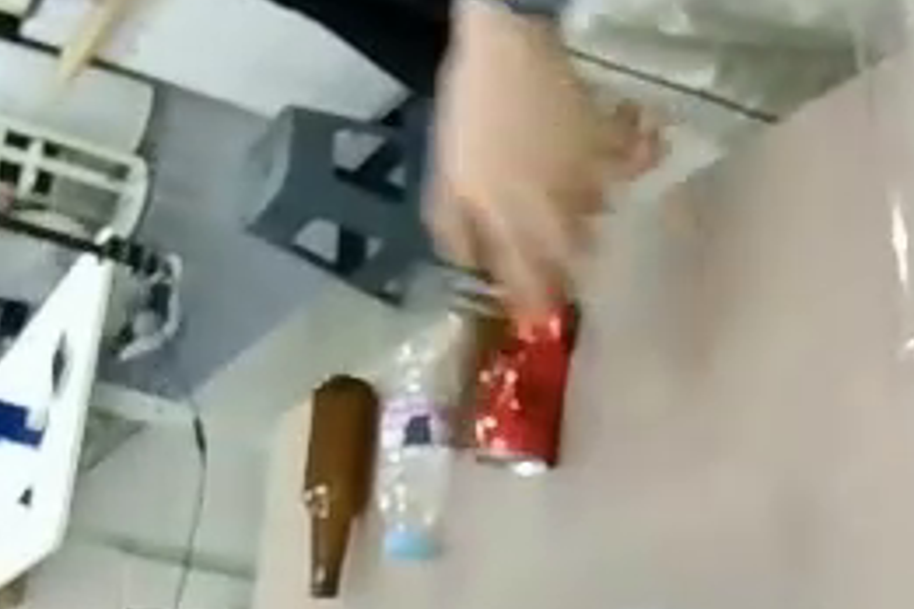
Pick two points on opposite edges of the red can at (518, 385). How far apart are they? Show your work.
Real size ~ 5.9 cm
Edges: (479, 380), (566, 393)
Size in the image = sqrt((566 - 479)**2 + (393 - 380)**2) = 88 px
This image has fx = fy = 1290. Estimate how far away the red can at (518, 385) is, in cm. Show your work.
Depth = focal length * real size / size in the image = 1290 * 5.9 / 88 = 86.5 cm
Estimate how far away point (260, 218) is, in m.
2.780
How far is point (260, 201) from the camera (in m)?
2.790
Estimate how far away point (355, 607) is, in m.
1.078
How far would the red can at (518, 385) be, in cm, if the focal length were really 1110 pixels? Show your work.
Depth = focal length * real size / size in the image = 1110 * 5.9 / 88 = 74.4 cm
